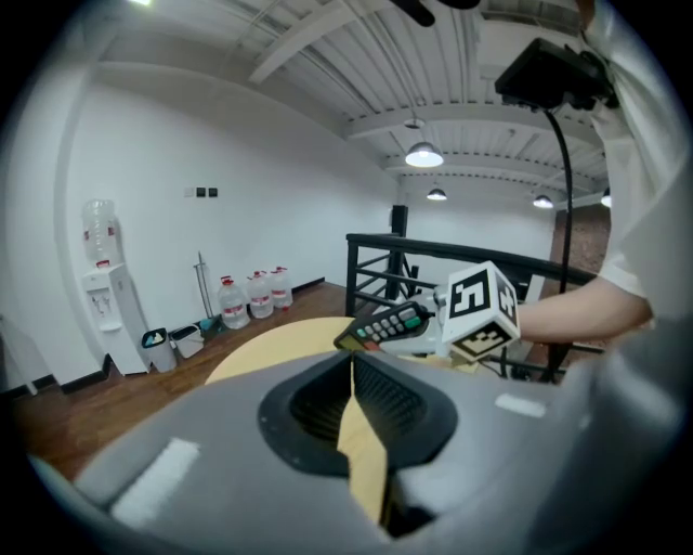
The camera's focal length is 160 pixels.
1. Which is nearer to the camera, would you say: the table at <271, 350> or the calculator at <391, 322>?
the calculator
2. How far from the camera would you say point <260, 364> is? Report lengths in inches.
12.7 inches
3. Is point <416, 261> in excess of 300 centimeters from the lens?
yep
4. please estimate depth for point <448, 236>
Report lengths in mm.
4885 millimeters
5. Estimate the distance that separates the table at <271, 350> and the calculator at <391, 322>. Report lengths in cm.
32.2 centimeters
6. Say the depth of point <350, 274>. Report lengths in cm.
107.1 centimeters
